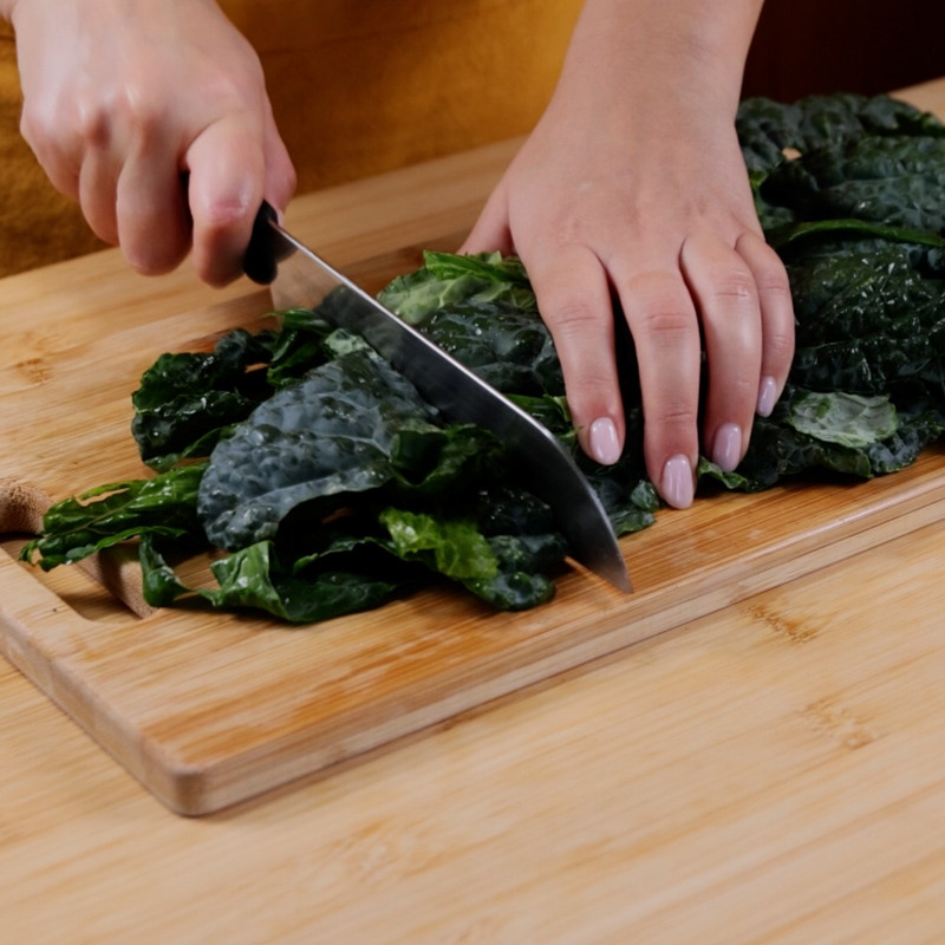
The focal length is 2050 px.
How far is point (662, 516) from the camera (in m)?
0.642
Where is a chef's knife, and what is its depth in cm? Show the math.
Position in the image: (442, 388)
Edge pixels: (254, 225), (630, 586)
Span in the image = sqrt((630 - 254)^2 + (586 - 225)^2) = 521 px
Real span: about 16.5 cm
Depth = focal length * real span / span in the image = 2050 * 16.5 / 521 = 64.9 cm
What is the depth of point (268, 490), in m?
0.614
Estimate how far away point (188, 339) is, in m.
0.778
